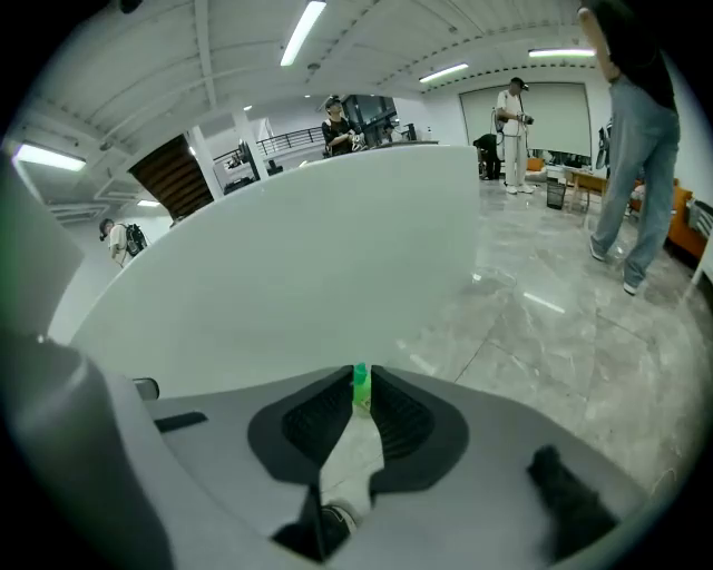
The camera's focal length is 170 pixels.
[request] Compared with the spot at pixel (x=470, y=165), is the spot at pixel (x=321, y=262) closer to the camera?
[reply] yes
[request] whats closer to the camera the spot at pixel (x=323, y=318) or the spot at pixel (x=487, y=306)
[reply] the spot at pixel (x=323, y=318)
[request] Looking at this photo, what's the depth of the spot at pixel (x=300, y=203)? Report lengths in cm. No need to be exact.
[reply] approximately 22 cm
[request] Quick one: depth of the spot at pixel (x=433, y=373)? Report lengths in cm. No need to be exact.
[reply] approximately 47 cm
[request] camera to the spot at pixel (x=486, y=338) distance pls
Report lengths in cm. No need to be exact.
[reply] approximately 49 cm
[request] Straight-line distance, the spot at pixel (x=470, y=165) to the spot at pixel (x=300, y=203)? Report lengths in cm. No need to be exact.
[reply] approximately 56 cm
